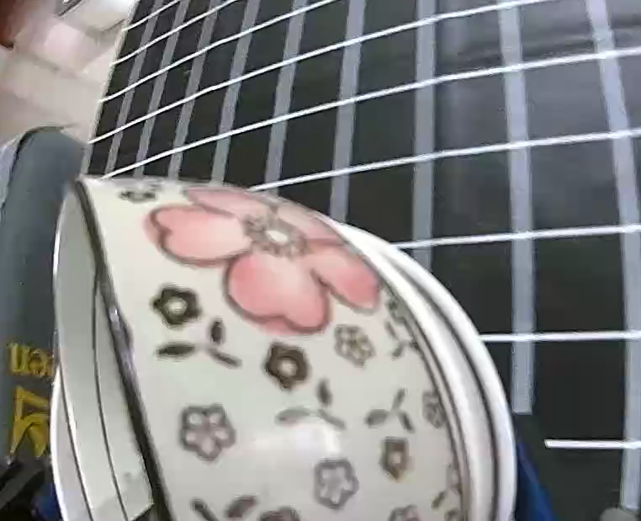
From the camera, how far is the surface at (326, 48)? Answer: 12.6 in
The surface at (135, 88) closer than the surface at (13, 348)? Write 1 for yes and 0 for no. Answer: 1
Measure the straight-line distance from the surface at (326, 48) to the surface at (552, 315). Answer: 8.7 in
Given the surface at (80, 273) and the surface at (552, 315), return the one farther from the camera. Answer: the surface at (552, 315)
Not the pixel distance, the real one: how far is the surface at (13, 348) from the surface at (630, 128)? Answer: 27.5 in
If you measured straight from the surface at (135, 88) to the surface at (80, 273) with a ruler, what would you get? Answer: 15.8 in
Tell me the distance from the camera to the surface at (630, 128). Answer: 7.9 in
